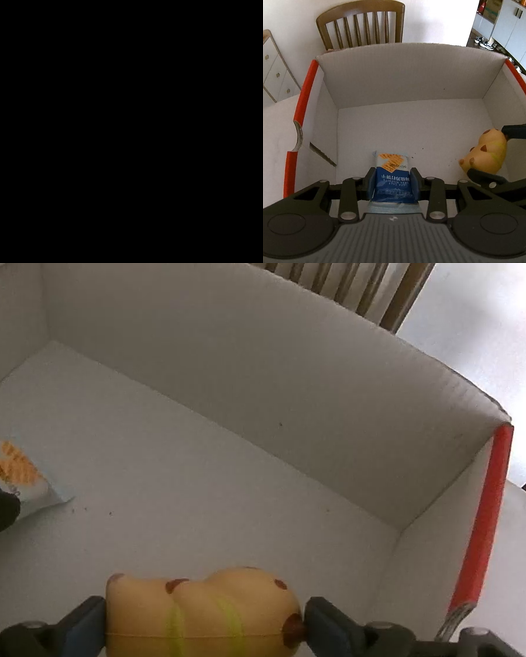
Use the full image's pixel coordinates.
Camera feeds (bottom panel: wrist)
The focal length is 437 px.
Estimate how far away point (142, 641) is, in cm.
12.5
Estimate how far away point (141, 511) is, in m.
0.23
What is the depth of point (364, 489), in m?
0.23
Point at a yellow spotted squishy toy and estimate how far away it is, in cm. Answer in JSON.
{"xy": [200, 624], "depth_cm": 12.6}
